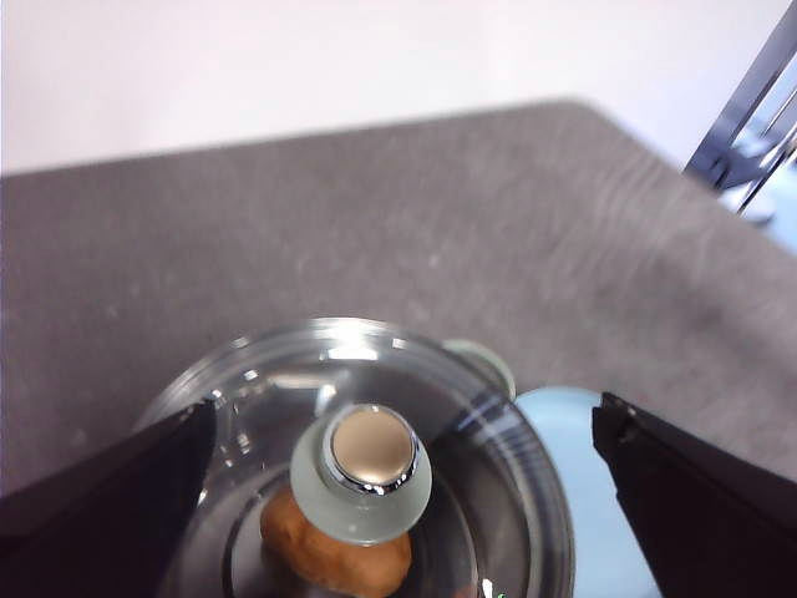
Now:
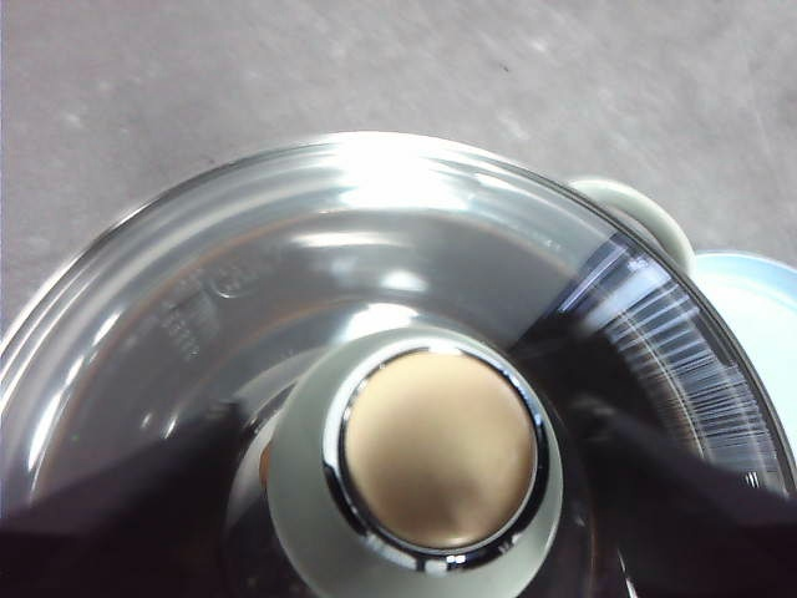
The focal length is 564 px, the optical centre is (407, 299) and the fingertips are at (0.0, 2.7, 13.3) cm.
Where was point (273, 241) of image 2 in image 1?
[269, 381]
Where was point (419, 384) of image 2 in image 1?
[361, 422]
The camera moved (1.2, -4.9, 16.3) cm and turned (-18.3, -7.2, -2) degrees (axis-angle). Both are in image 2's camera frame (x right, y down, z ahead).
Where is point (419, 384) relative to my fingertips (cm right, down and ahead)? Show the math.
Same point in image 1: (361, 422)
Lens distortion: small
With the camera's turn undone = (361, 422) rotated by (18.3, 7.2, 2) degrees = (432, 239)
Parallax in y = 239 − 384 = -145 px
Pixels from centre = 239 − 299 = -60 px
Depth = (focal length × move down − pixels from centre × move ahead) / parallax = (564 × (-4.9) − (-60) × 16.3) / (-145) = (-2763.6 − (-978)) / (-145) = -1785.6 / (-145) = 12.3 cm
Right of the camera = (x − centre x) × depth / focal length = (419 − 407) × 12.3 / 564 = 0.3 cm
Down from the camera = (y − centre y) × depth / focal length = (384 − 299) × 12.3 / 564 = 1.9 cm
From the fingertips = (right, down, depth) − fingertips = (0.3, 1.9, 12.3) − (0.0, 2.7, 13.3) = (0.3, -0.8, -1.0) cm
Between the fingers? maybe
